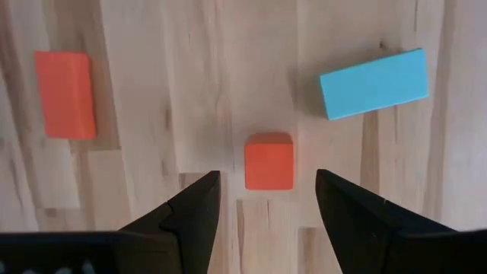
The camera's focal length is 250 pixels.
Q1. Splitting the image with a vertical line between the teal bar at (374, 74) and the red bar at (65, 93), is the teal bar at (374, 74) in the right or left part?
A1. Right

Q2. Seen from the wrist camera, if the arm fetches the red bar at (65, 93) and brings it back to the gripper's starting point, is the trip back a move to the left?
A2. No

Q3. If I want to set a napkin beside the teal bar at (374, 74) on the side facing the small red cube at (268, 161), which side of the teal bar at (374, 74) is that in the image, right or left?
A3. Left

